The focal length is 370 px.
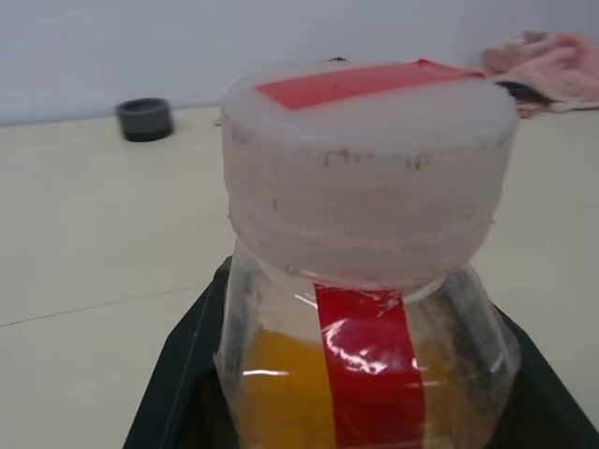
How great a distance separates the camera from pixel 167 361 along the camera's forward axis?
6.4cm

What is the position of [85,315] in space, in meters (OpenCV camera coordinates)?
(-0.134, 0.056, 0.228)

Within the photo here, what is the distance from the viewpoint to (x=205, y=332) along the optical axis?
0.067 metres

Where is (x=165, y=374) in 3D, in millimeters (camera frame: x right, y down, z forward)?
(-23, 25, 62)

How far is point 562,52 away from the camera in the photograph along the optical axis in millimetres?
557

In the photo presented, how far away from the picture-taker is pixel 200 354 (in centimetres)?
6.3

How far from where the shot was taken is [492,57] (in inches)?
24.23

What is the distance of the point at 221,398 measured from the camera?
0.206 ft

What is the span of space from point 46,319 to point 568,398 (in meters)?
0.263

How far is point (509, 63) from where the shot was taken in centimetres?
59.3

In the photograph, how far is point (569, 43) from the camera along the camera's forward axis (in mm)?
566
